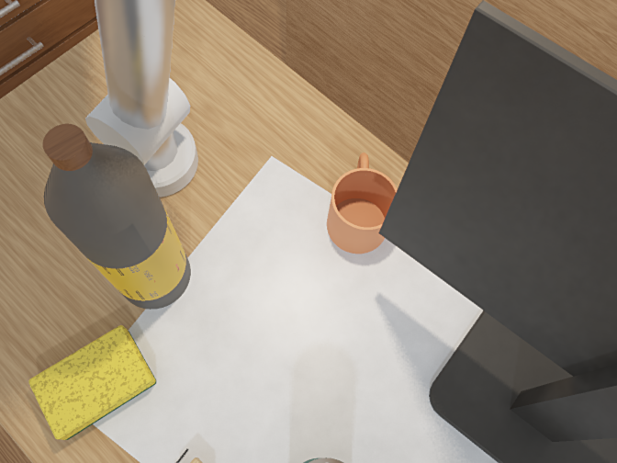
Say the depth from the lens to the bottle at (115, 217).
0.452 m, roughly.

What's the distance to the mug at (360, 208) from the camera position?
I'd estimate 0.730 m.

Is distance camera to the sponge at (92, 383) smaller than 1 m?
yes

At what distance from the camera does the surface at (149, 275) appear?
Maybe 0.568 m.

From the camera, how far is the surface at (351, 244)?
It's roughly 0.686 m from the lens.

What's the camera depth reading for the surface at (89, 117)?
0.605 m, roughly.

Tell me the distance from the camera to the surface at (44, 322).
I'd estimate 0.662 m.

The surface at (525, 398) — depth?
0.615 m.

